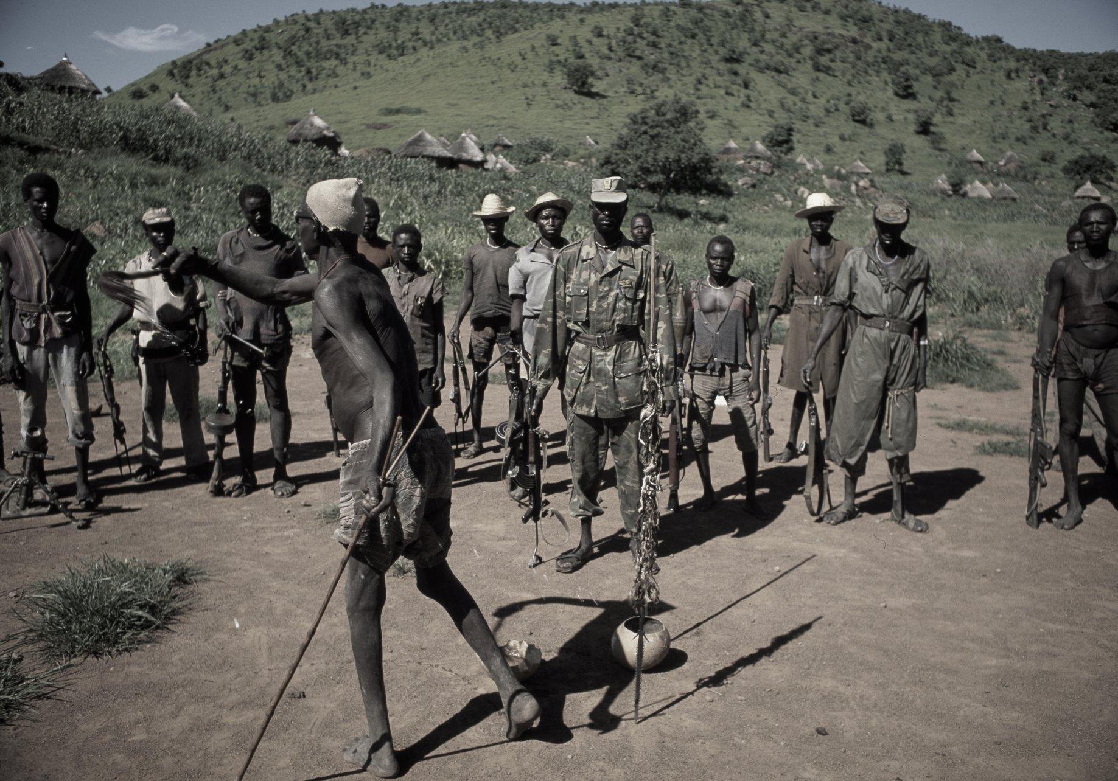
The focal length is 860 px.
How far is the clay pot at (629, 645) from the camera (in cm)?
430.5
